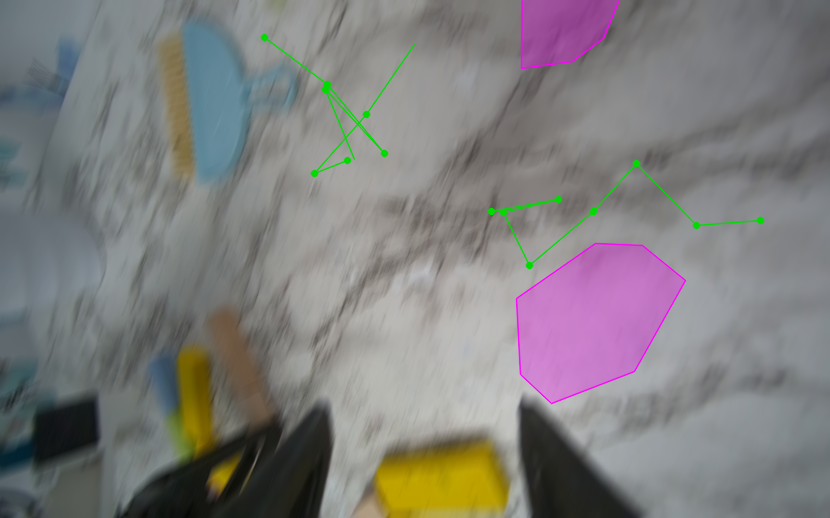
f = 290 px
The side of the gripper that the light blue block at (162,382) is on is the left.
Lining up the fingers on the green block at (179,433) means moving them 27.0 cm left and 22.5 cm down.
